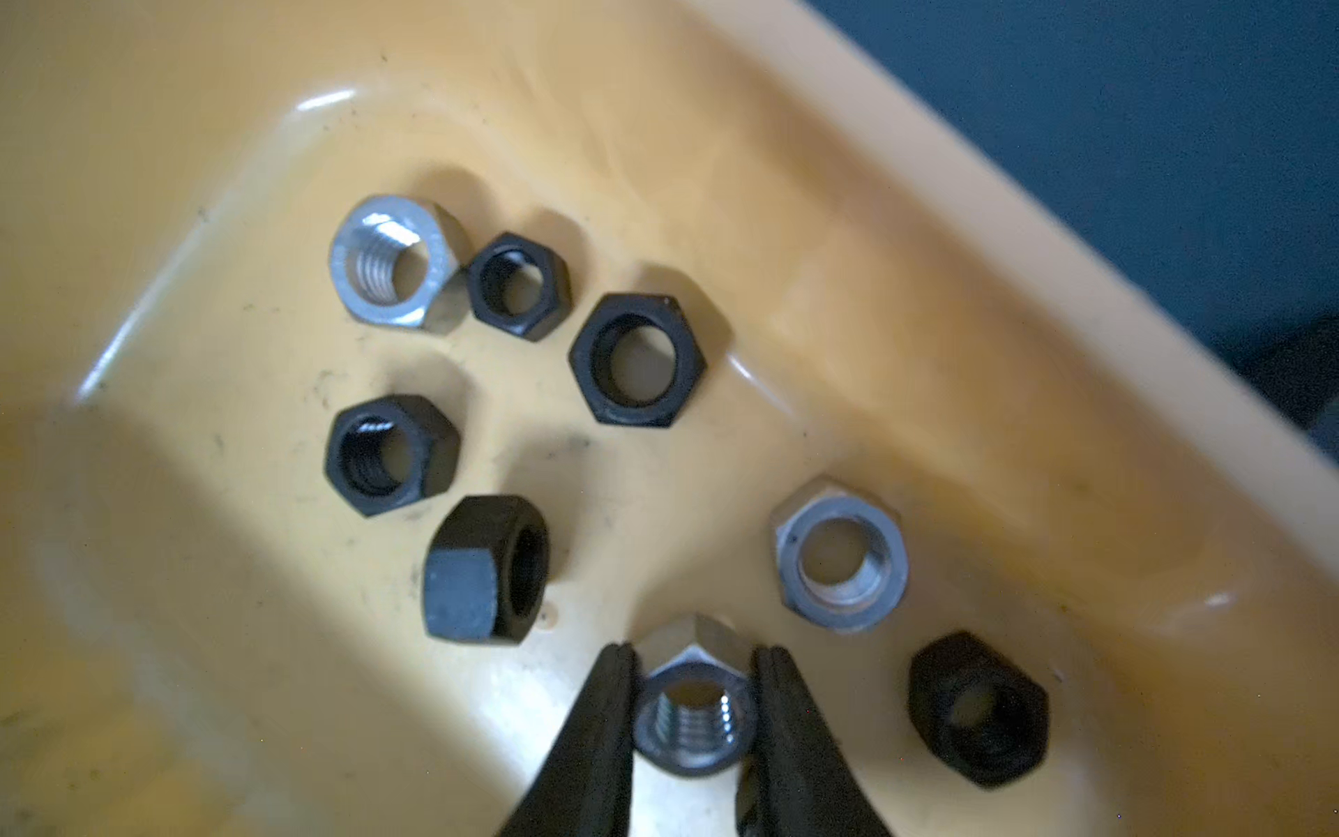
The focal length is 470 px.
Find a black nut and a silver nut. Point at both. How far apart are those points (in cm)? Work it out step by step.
Black nut: pixel (485, 568), depth: about 7.5 cm
Silver nut: pixel (848, 605), depth: about 8.7 cm
Gap across the image: about 6.3 cm
Depth gap = 8.7 - 7.5 = 1.2 cm
Straight-line distance = sqrt(gap across the image^2 + depth gap^2) = sqrt(6.3^2 + 1.2^2) = 6.4 cm
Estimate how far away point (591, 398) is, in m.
0.087
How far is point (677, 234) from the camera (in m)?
0.098
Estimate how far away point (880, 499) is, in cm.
8.8
